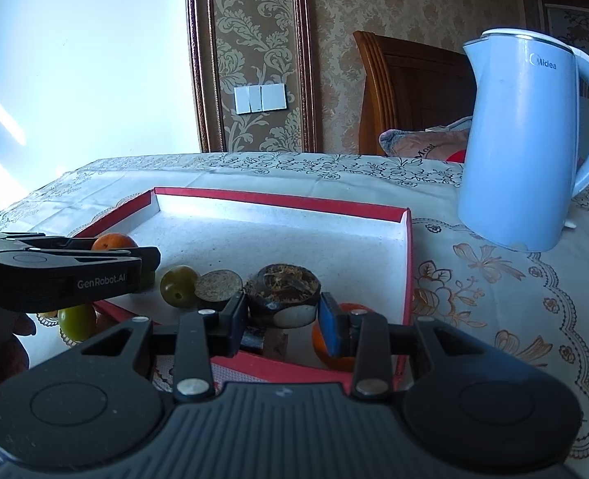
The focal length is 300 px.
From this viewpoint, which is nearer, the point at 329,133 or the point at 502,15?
the point at 329,133

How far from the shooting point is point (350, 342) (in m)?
0.095

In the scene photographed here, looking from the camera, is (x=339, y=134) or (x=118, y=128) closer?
(x=118, y=128)

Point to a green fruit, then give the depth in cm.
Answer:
[178,286], 21.2 cm

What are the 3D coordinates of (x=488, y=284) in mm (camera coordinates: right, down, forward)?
(170, 41, 227)

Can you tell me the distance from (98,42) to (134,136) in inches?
13.98

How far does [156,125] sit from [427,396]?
3.320 feet

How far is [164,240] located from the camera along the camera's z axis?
32.1 centimetres

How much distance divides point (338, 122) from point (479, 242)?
0.982m

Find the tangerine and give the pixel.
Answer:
[111, 242]

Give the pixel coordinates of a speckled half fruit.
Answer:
(219,285)

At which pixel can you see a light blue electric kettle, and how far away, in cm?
(534, 145), 22.8 cm

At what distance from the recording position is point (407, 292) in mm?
198

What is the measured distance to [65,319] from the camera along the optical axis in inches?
7.01

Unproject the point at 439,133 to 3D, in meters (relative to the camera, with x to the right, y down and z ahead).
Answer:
(0.576, -0.410, 1.060)

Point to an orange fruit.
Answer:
(322, 340)

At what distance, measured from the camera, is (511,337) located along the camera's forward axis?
0.572 ft

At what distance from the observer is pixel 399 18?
1058 mm

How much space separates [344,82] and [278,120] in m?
0.345

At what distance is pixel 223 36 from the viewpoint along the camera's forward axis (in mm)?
778

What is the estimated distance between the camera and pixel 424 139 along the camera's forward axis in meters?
0.986

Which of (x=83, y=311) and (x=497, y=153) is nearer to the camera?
(x=83, y=311)
